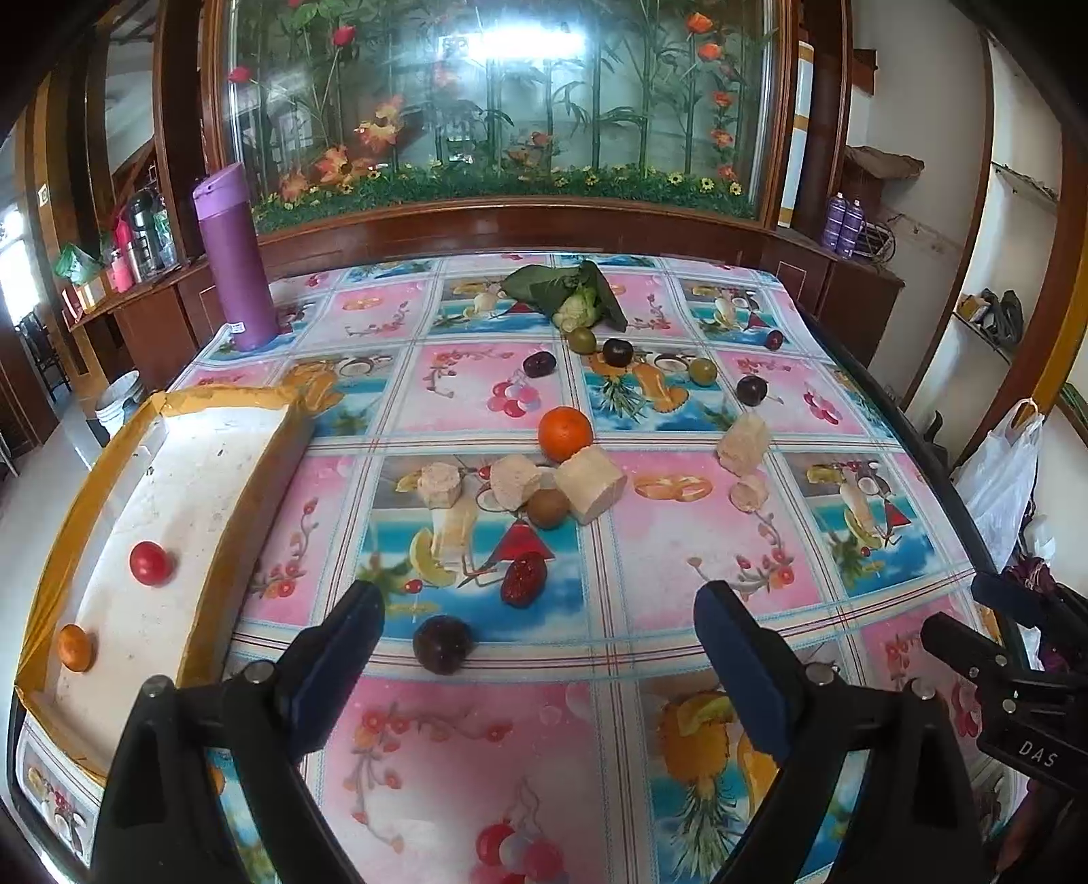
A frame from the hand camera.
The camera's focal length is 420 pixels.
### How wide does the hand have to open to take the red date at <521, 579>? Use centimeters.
~2.0 centimeters.

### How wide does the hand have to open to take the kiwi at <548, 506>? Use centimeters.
~2.3 centimeters.

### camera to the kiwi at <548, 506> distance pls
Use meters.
~0.222 meters.

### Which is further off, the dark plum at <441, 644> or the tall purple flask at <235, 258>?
The tall purple flask.

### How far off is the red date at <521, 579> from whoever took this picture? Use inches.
~7.7 inches.

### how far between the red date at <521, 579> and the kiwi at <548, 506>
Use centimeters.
~4.4 centimeters.

